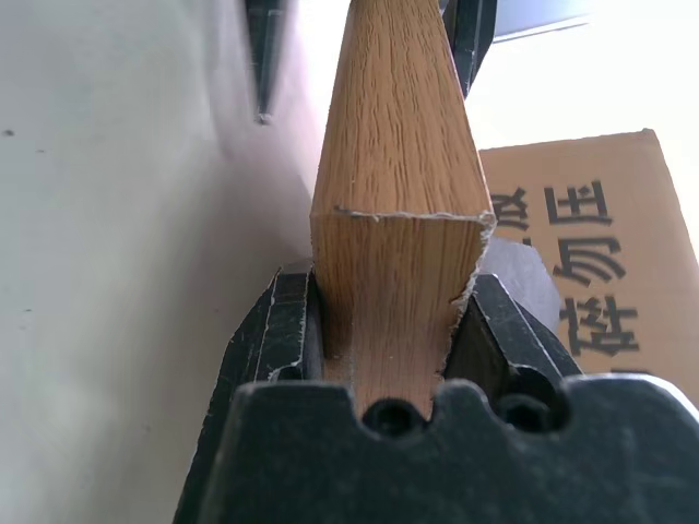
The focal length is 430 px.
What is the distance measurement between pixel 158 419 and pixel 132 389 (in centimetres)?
1.0

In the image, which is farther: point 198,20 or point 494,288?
point 198,20

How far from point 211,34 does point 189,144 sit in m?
0.039

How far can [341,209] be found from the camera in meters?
0.070

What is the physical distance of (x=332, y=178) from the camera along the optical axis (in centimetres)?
7.5

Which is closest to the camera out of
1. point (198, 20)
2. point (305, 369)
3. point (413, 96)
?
point (305, 369)

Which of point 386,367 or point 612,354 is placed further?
point 612,354

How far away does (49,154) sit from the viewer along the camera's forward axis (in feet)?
0.275

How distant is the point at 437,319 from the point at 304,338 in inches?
1.05

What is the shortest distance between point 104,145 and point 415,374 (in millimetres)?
86

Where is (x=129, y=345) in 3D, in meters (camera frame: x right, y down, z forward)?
(-0.046, 0.018, 0.092)

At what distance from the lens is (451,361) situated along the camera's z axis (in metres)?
0.087

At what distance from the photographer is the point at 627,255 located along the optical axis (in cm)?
21.6

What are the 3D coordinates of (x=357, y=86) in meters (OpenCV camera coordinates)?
(0.003, -0.037, 0.091)

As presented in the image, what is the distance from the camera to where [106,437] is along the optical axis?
0.283 ft

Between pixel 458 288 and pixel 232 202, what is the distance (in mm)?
85

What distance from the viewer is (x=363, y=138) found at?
0.261 feet

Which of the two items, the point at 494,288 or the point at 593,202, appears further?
the point at 593,202

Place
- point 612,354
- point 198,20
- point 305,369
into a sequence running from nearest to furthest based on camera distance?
point 305,369 → point 198,20 → point 612,354

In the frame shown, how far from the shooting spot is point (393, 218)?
68 mm

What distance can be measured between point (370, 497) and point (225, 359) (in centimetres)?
3.8

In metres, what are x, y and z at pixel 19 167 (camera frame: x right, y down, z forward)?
(-0.060, -0.017, 0.078)

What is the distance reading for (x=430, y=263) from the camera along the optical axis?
7.3 cm
